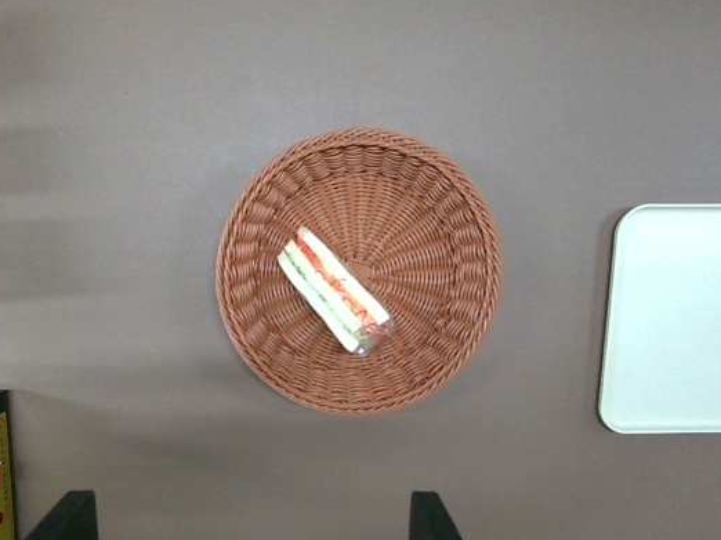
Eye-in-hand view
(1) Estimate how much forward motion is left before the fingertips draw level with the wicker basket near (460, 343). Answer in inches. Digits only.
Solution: 16.0
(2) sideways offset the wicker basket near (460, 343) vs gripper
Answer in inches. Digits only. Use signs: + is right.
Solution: 7.4
